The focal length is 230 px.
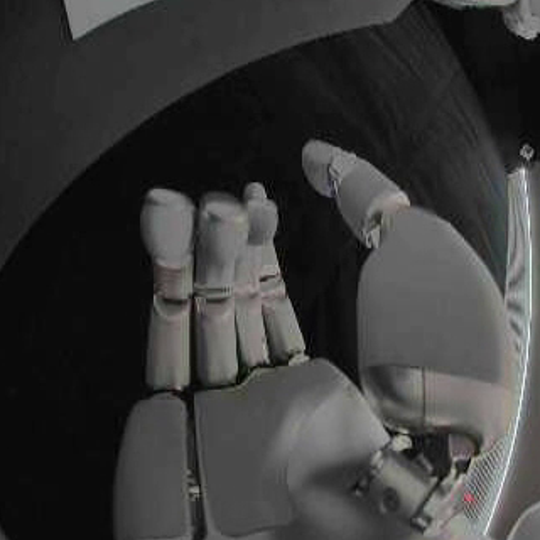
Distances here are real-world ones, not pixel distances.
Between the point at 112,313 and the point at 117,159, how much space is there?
0.493ft

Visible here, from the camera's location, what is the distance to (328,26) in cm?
32.8

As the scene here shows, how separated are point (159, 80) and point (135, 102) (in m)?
0.03

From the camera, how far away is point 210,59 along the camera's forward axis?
0.23m

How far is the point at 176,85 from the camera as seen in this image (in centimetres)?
22.6

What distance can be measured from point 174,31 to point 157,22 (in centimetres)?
2.4

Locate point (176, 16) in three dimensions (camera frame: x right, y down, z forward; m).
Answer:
(-0.093, -0.173, 0.141)

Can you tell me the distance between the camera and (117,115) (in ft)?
0.63

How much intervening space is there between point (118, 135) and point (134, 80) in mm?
72

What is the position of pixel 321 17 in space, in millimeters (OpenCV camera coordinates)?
(76, -352, 286)

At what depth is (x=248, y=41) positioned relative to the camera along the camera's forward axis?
0.24 m

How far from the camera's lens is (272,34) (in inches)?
10.20

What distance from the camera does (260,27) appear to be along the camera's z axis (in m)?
0.23

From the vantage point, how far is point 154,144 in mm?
264

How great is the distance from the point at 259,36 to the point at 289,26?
63mm

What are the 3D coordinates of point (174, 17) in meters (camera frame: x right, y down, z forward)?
(-0.095, -0.171, 0.142)

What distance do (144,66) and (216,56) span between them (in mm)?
103

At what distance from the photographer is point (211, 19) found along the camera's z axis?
17.1cm
